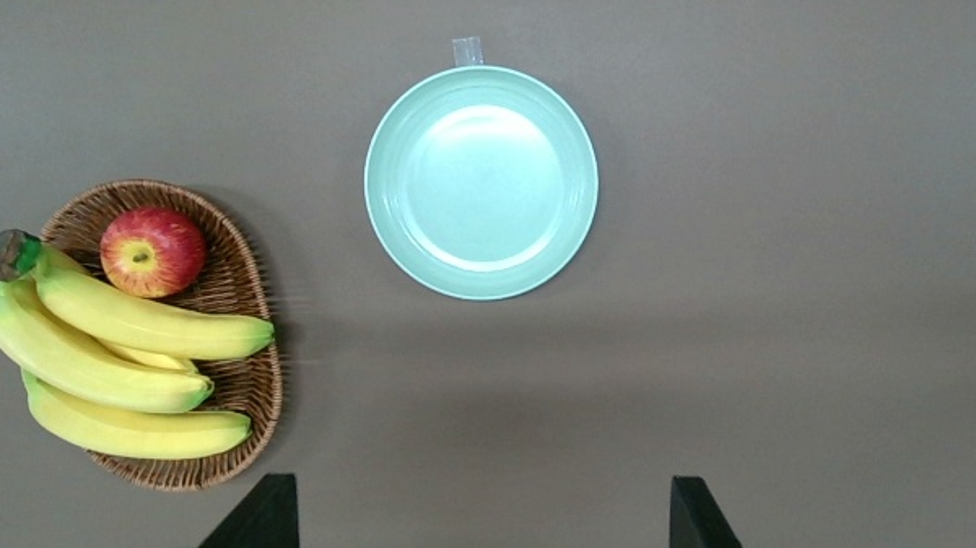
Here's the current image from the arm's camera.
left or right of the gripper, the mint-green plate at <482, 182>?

left

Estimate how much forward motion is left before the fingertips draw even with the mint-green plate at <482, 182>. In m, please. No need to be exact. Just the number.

0.40

